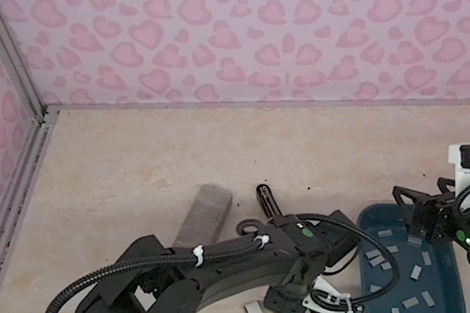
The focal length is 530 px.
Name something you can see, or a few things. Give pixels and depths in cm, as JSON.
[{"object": "teal plastic tray", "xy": [424, 300], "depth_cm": 92.2}]
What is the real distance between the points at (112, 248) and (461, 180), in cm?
64.4
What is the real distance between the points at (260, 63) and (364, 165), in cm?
32.6
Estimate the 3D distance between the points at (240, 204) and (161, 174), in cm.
18.6
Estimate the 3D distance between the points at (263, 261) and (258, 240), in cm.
2.4
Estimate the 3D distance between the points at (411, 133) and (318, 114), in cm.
21.4
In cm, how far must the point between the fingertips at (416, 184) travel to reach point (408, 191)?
6.7
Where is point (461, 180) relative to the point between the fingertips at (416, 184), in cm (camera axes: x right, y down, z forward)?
3.0, -1.2, -10.2
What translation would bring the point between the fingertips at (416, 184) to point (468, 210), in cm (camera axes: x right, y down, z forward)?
3.9, 2.8, -10.5
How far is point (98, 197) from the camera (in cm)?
107.5
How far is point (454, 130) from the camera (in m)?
1.204
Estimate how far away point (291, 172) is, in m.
1.114
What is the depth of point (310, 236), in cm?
67.6
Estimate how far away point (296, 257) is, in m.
0.634
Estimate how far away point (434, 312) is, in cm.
90.6
